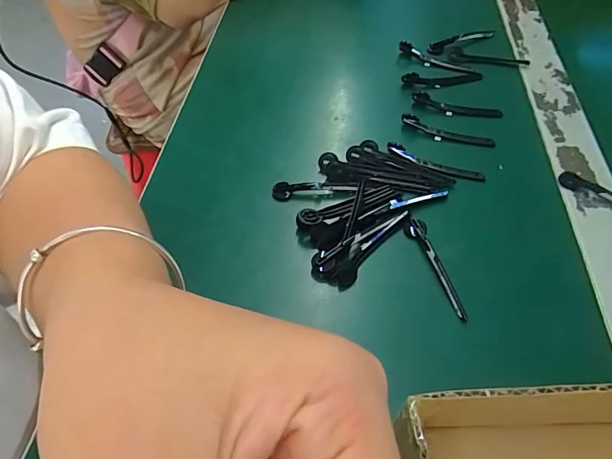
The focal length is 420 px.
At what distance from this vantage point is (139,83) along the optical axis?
25.70 inches

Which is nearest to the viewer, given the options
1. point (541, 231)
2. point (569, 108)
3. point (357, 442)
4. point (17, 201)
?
point (357, 442)

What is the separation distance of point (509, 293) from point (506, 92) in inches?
7.67

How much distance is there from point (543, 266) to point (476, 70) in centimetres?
20.3

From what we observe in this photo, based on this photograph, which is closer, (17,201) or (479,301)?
(17,201)

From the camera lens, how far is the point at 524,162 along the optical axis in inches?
12.48

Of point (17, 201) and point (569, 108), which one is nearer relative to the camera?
point (17, 201)

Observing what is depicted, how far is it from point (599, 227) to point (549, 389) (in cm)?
16.8

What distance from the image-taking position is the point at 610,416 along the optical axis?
204mm

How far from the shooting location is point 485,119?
0.342m

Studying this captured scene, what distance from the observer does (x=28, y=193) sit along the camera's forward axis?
0.737ft

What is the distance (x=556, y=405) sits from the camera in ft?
0.674

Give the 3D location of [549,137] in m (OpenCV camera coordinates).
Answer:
(0.193, -0.073, 0.333)

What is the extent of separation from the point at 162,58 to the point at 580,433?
672mm

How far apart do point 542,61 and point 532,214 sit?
0.185m

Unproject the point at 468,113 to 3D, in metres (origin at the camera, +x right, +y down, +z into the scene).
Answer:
(0.134, -0.095, 0.347)

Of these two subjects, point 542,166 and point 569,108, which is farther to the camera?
point 569,108

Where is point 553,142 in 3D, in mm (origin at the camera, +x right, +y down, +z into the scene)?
(194, -68, 329)

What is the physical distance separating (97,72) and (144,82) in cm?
7.5

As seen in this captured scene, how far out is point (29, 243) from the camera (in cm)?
22.5

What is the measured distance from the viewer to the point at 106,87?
666mm

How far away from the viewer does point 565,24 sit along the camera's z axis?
0.561 m

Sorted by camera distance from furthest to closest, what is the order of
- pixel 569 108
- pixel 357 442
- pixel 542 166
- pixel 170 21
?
pixel 170 21
pixel 569 108
pixel 542 166
pixel 357 442
